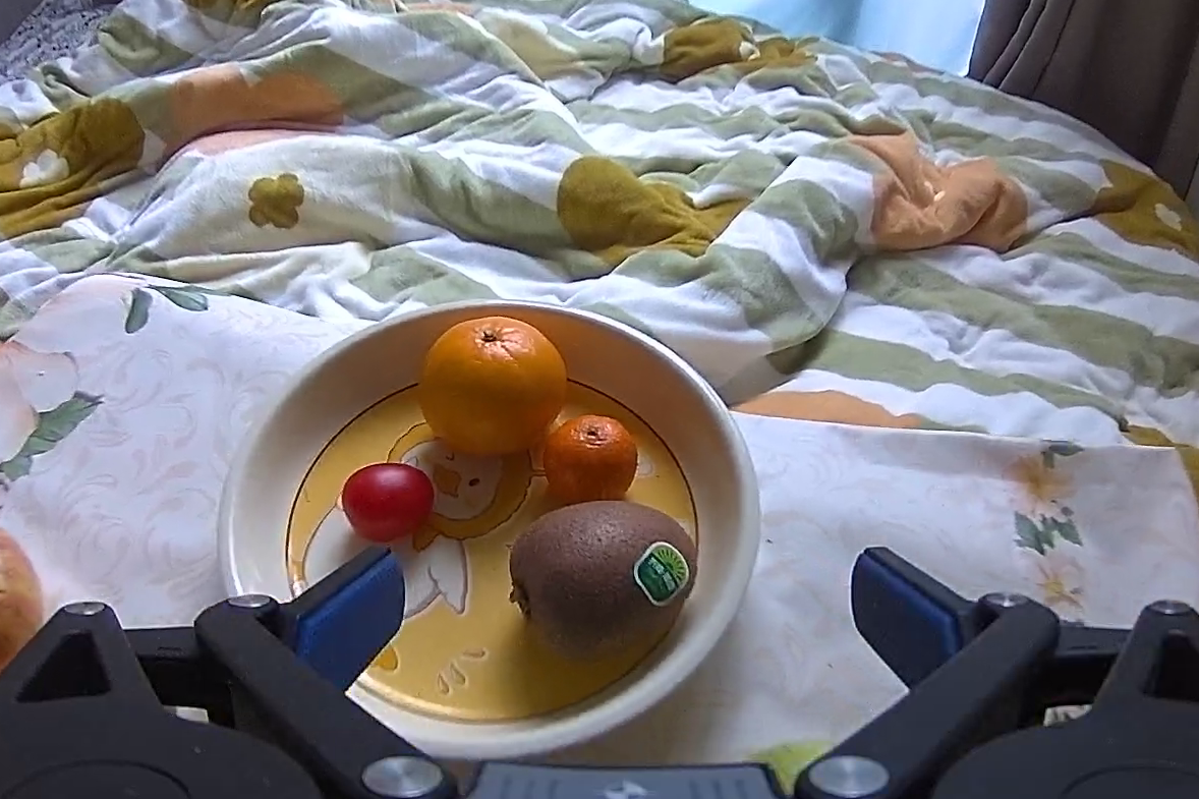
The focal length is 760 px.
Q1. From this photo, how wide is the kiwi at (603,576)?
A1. About 2.3 inches across.

